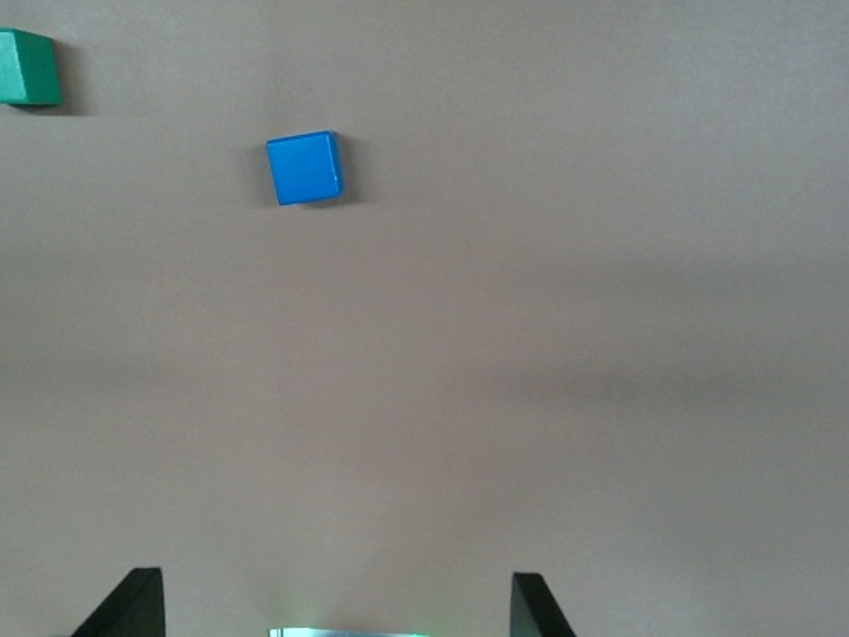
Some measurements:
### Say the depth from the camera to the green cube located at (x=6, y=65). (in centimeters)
~43.3 centimeters

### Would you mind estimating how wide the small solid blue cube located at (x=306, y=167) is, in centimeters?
~5.4 centimeters

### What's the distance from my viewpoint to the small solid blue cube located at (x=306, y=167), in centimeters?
~45.9 centimeters

